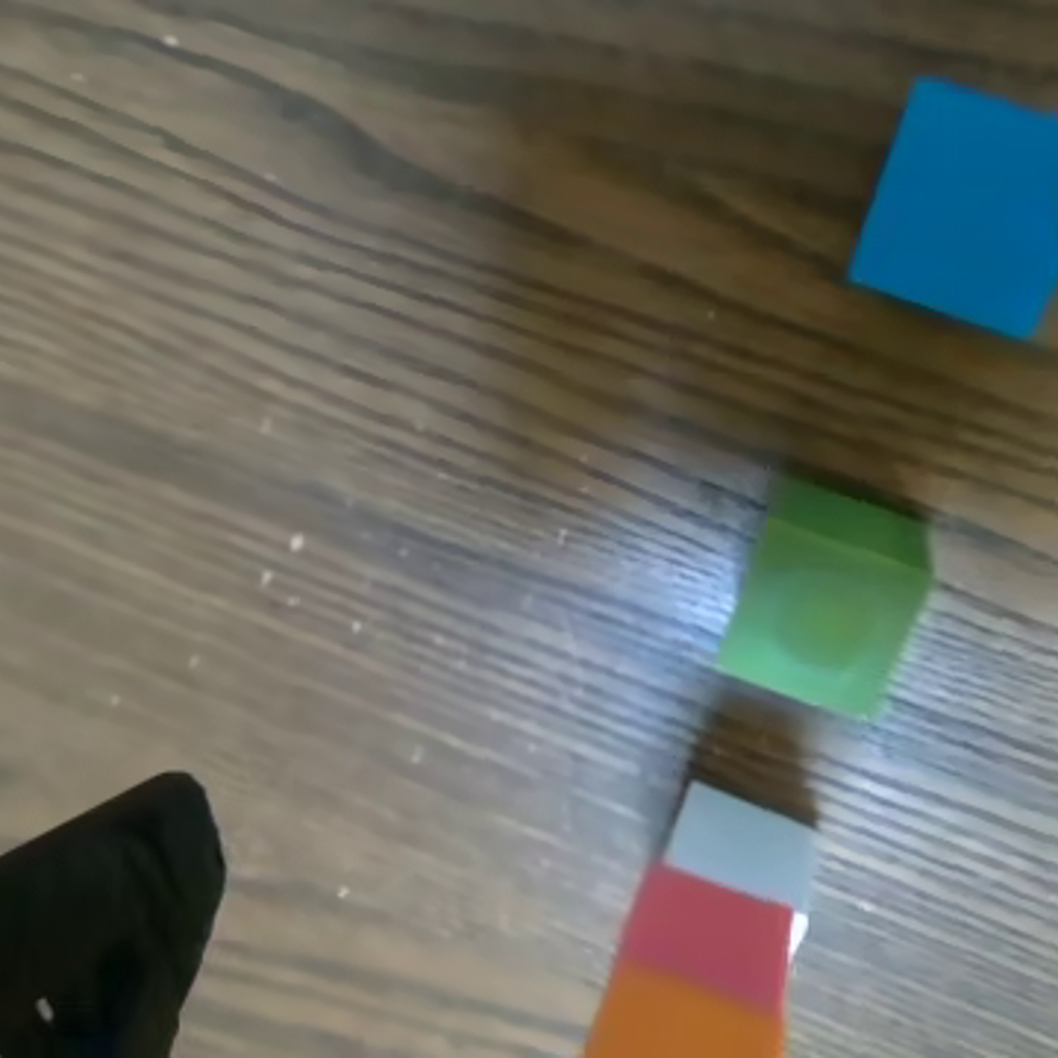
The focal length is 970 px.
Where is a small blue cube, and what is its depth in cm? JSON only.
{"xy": [997, 166], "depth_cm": 12.0}
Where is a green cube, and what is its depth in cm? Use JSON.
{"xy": [839, 577], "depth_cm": 13.8}
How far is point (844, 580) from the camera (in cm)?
13.8
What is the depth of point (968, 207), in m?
0.121
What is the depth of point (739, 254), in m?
0.152
